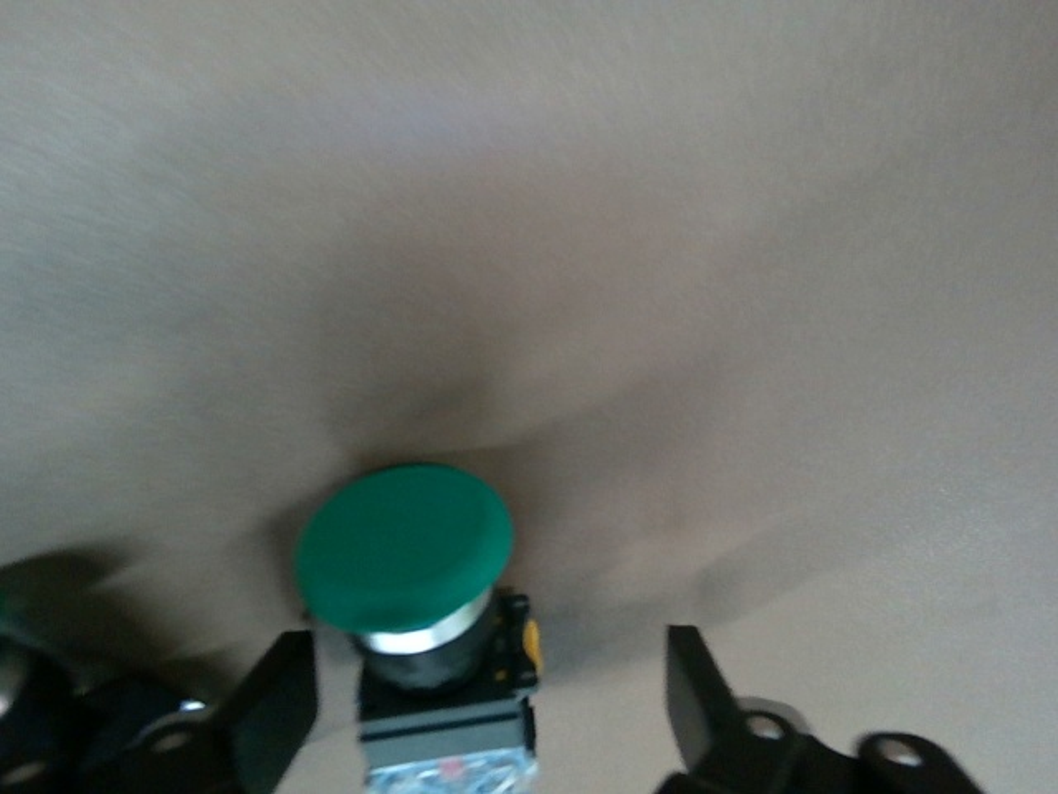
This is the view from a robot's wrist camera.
**Question:** Compute the depth of the green-capped button in camera coordinates.
**Answer:** 4.5 inches

**Question:** Does the green-capped button measure wider than 0.7 inches across?
**Answer:** yes

